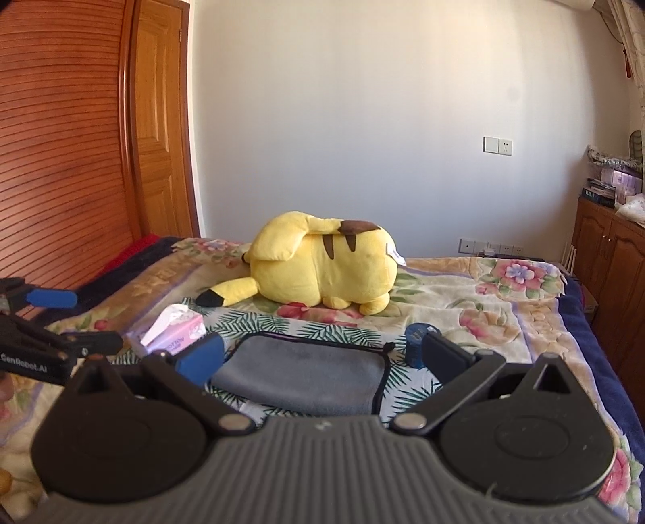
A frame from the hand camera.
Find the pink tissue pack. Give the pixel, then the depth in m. x=173, y=332, 0.52 m
